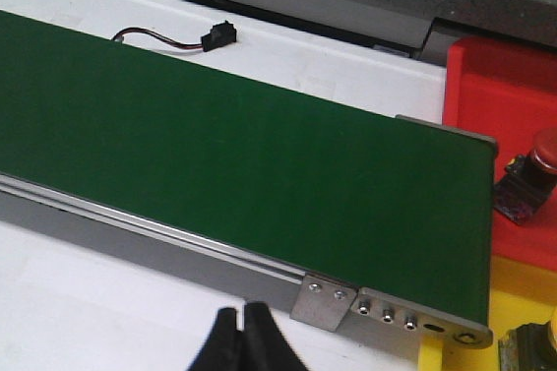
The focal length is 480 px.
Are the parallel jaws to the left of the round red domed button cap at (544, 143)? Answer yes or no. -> Yes.
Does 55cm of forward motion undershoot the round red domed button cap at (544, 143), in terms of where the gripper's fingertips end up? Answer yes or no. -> No.
